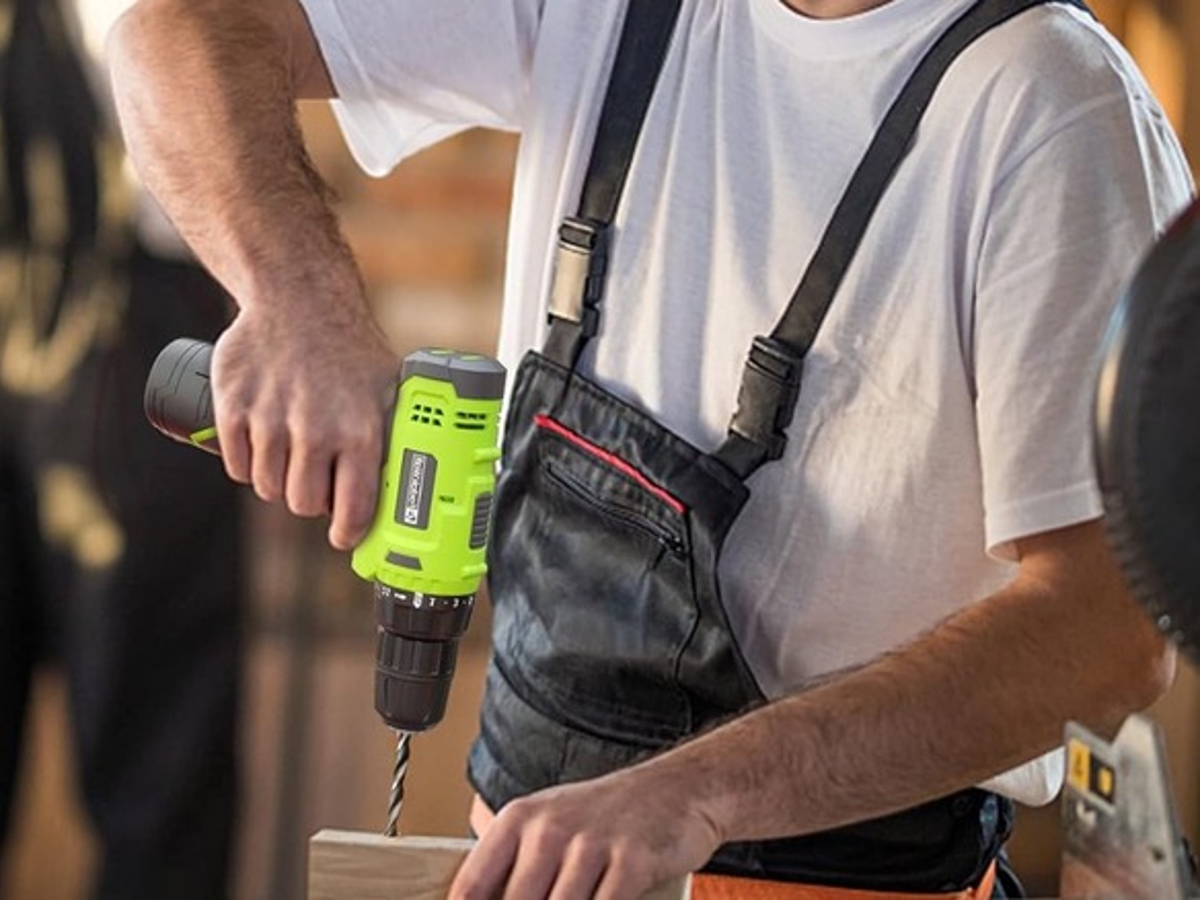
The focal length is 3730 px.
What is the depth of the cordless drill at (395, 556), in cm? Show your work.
Opposite edges: (395, 397), (395, 836)
True size ≈ 21.0 cm
Size in the image = 836 - 397 = 439 px
Depth = focal length · true size / size in the image = 3730 · 21.0 / 439 = 178.4 cm
